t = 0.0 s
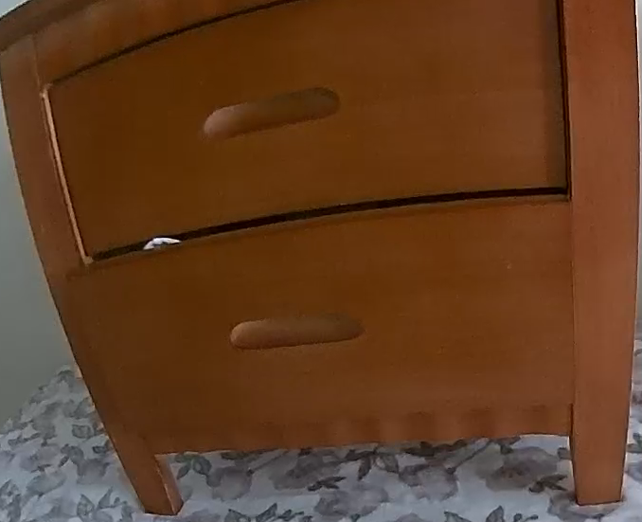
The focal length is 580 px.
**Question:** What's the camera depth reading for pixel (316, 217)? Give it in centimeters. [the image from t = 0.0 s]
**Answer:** 40.9

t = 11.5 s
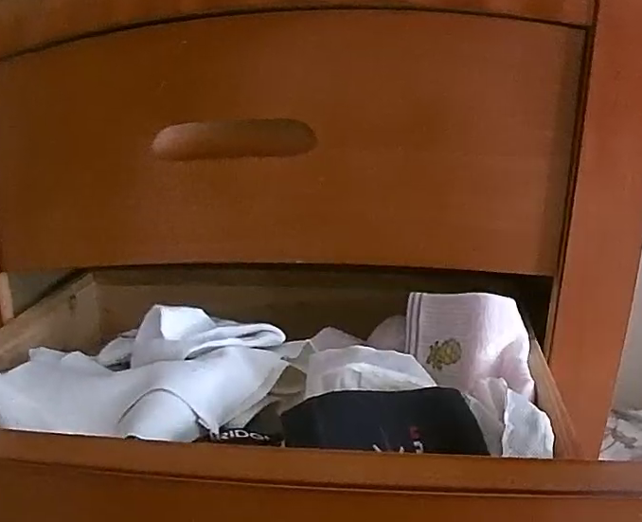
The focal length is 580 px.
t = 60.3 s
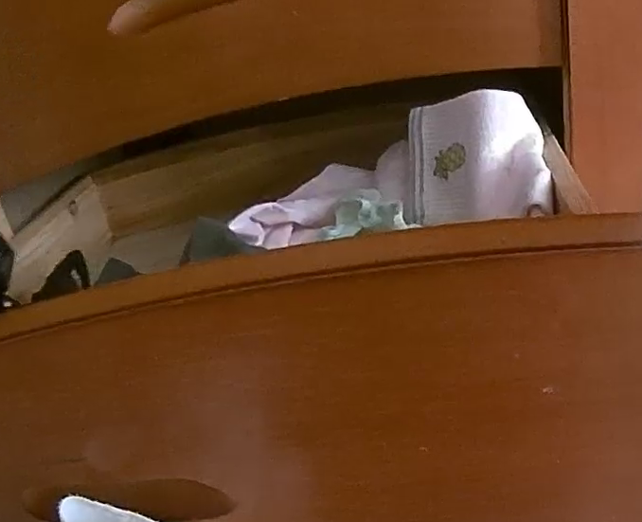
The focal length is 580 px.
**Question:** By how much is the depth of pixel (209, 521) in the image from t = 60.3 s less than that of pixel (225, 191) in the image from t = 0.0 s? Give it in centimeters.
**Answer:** 23.8

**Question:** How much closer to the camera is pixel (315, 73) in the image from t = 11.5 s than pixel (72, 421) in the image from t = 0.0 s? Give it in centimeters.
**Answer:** 47.9

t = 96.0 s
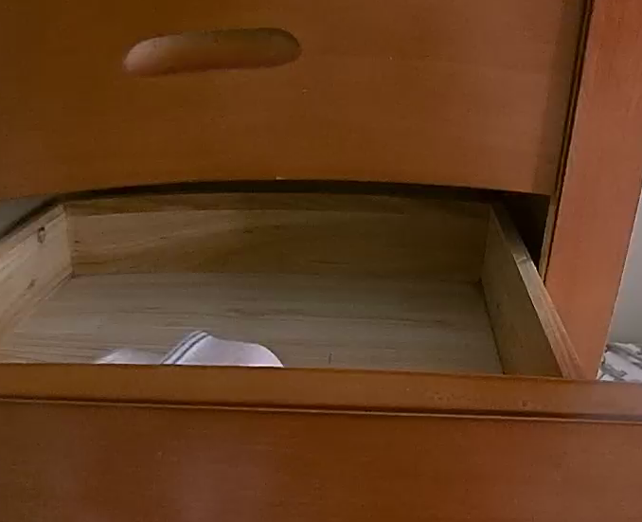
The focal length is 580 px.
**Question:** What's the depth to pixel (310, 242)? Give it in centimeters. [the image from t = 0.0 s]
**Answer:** 40.3

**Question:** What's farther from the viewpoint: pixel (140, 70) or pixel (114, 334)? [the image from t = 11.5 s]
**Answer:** pixel (114, 334)

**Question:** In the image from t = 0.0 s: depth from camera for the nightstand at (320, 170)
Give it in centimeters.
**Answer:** 40.0

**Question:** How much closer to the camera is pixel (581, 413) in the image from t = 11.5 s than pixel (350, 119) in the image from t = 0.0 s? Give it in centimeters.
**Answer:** 5.5

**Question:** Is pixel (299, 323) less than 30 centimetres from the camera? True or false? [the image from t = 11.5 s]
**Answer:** False

